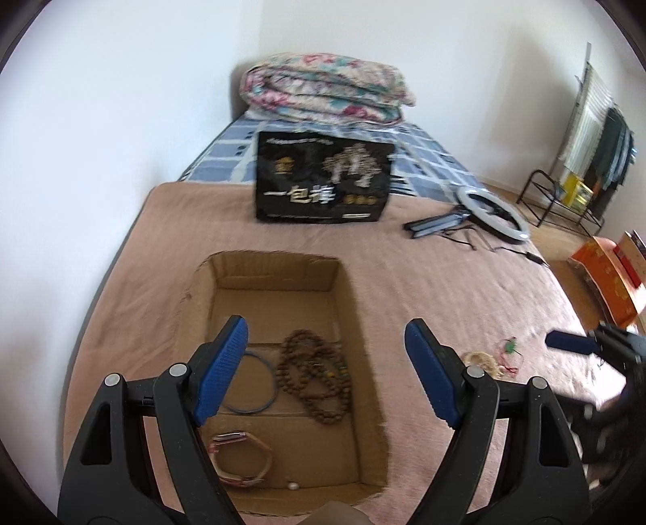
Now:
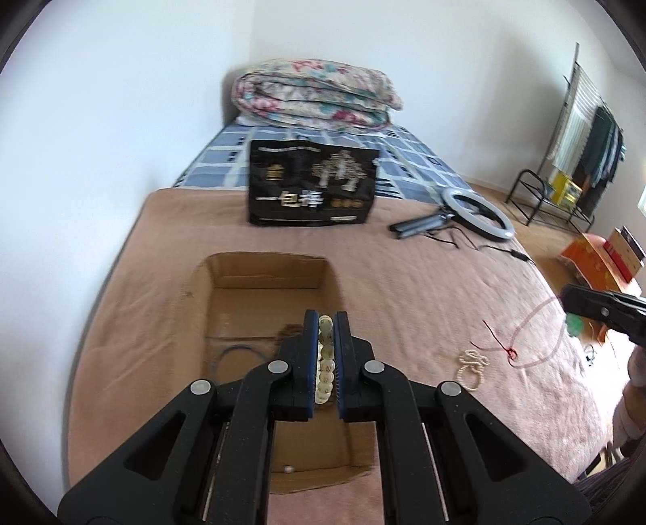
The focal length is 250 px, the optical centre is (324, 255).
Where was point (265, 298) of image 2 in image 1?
[272, 301]
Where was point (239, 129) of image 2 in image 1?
[247, 123]
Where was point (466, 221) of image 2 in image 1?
[482, 222]
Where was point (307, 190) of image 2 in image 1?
[318, 185]
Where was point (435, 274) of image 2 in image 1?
[452, 277]
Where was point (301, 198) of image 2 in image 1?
[312, 194]
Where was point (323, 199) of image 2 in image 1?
[335, 195]
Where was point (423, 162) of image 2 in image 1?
[436, 159]
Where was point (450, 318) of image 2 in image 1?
[467, 324]
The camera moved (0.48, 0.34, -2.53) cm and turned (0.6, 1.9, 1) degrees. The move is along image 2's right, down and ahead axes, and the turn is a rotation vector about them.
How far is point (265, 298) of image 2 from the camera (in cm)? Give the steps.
In image 1: (272, 301)
Lens distortion: small
Without the rotation = (272, 301) rotated by (-0.6, -1.9, -1) degrees = (264, 305)
Shift in y = 305 − 298 = 7 px, too small to triangulate
Depth by eye ≈ 32.0 cm
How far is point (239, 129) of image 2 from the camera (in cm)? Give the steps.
In image 1: (247, 123)
Lens distortion: too large to triangulate
Depth by eye ≈ 88.9 cm
